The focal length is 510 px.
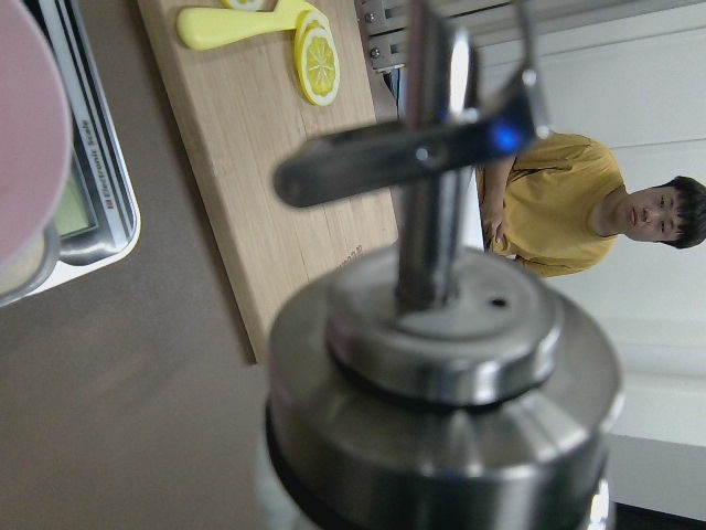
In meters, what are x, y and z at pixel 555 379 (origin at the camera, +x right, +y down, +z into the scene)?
(0.052, 0.030, 0.131)

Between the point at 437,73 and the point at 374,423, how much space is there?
0.080m

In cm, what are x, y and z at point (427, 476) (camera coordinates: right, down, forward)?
(1.6, 4.7, 11.2)

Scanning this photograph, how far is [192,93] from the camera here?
0.294 meters

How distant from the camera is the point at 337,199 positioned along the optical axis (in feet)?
0.377

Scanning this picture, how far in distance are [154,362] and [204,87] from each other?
16.3 centimetres

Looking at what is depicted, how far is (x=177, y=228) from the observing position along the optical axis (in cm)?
30.5

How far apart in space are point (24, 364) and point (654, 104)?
234.7cm

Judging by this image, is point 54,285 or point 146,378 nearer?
point 54,285

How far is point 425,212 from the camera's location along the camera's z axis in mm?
120

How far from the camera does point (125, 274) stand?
0.897 ft

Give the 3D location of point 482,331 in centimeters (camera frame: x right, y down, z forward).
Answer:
(3.2, 1.7, 12.7)

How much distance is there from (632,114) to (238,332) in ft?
7.255

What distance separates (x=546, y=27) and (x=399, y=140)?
16.37 inches

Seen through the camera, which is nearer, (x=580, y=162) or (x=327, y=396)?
(x=327, y=396)

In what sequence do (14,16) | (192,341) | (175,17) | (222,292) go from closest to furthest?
(14,16), (175,17), (192,341), (222,292)

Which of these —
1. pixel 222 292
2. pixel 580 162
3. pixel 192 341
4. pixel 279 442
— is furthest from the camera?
pixel 580 162

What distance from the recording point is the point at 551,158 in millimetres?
1671

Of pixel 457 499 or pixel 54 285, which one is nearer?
pixel 457 499

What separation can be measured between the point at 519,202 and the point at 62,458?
1.666 metres

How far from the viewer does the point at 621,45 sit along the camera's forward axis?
6.572 ft

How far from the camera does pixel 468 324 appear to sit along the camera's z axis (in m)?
0.130

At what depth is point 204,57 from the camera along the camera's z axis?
0.989ft
